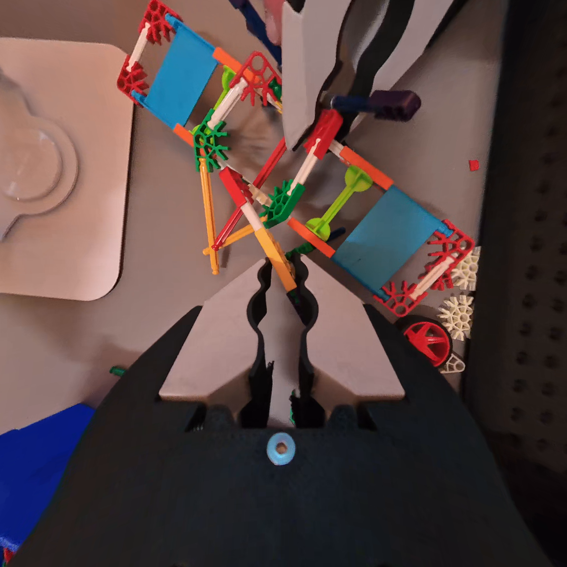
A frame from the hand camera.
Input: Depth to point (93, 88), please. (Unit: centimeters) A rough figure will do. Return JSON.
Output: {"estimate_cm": 21}
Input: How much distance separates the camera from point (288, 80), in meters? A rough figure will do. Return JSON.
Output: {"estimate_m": 0.11}
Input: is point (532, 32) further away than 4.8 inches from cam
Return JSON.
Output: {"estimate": true}
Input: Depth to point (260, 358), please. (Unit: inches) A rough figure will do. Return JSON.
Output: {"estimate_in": 3}
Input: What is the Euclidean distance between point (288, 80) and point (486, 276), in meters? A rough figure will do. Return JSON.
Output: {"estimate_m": 0.20}
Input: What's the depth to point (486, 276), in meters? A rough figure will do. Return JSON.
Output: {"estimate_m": 0.19}
